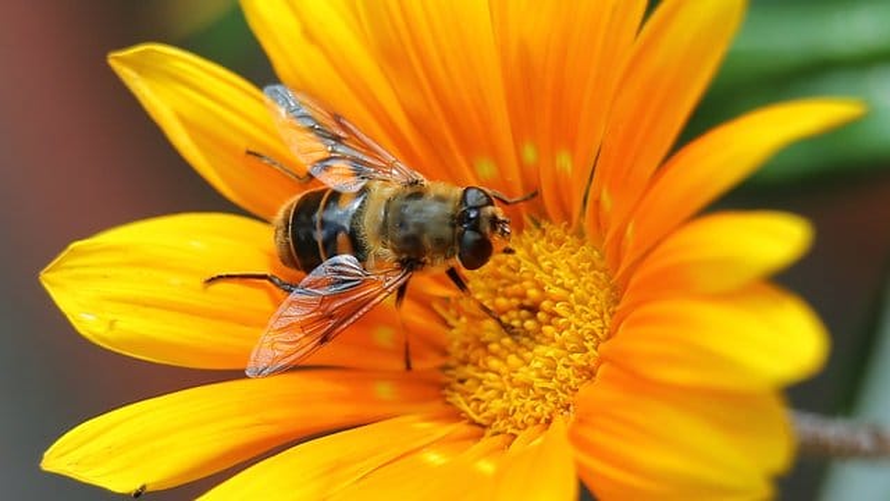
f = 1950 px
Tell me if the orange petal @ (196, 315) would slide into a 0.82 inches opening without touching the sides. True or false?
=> true
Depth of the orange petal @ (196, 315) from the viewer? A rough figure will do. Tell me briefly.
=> The orange petal @ (196, 315) sits about 5 inches away.
